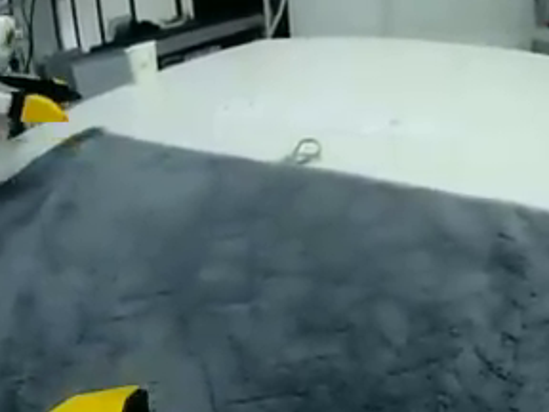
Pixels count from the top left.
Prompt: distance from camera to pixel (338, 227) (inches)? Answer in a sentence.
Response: The distance from the camera to pixel (338, 227) is 9.4 in.

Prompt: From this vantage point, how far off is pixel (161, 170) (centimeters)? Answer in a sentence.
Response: Pixel (161, 170) sits 36.2 cm from the camera.

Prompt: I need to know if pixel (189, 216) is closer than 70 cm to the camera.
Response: Yep.

